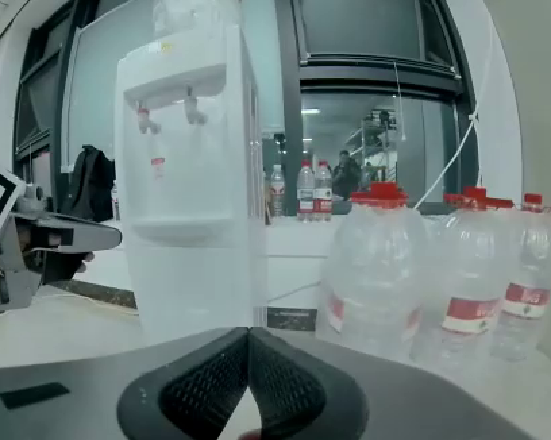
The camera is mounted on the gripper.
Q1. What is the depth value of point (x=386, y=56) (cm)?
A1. 77.6 cm

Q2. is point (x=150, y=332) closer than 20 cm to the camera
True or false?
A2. false

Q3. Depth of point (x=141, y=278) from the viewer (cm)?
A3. 40.1 cm

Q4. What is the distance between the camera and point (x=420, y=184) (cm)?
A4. 104.3 cm

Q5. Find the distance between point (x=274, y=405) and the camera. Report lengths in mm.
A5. 75 mm

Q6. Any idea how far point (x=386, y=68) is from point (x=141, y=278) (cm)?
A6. 126.4 cm

